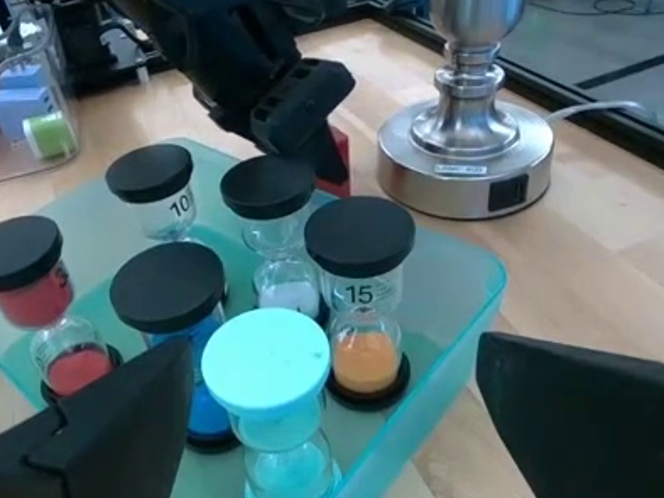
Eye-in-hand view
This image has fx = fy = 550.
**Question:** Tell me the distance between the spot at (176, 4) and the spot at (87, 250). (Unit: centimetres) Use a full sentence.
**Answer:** From the spot at (176, 4) to the spot at (87, 250) it is 18.6 cm.

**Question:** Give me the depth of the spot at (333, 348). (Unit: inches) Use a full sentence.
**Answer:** The distance between the lens and the spot at (333, 348) is 11.0 in.

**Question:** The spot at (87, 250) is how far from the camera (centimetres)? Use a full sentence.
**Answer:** From where the picture was taken, the spot at (87, 250) is about 35.5 cm away.

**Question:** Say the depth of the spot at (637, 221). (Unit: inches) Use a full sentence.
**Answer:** The depth of the spot at (637, 221) is 15.0 in.

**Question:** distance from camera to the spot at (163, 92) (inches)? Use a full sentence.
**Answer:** The spot at (163, 92) lies at roughly 24.1 in from the camera.

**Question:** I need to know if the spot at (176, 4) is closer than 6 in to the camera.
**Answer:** No

